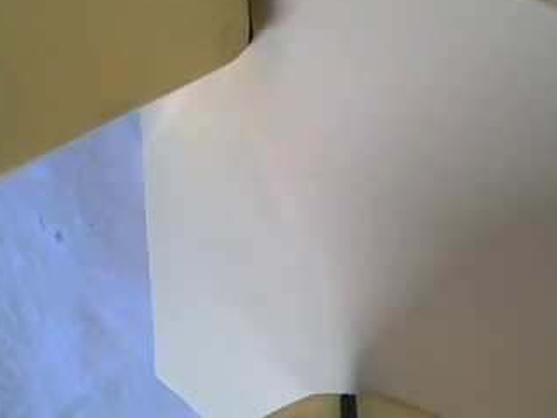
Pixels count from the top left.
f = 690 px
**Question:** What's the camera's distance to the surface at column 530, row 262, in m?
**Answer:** Around 0.065m

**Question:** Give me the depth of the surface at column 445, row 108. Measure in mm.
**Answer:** Around 67mm

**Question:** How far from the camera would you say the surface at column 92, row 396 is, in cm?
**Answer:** Around 19.1cm

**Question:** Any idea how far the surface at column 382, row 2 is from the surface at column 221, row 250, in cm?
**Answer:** Around 5.5cm

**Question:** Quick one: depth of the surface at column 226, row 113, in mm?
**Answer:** Around 98mm

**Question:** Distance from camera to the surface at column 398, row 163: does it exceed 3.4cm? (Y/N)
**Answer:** Y

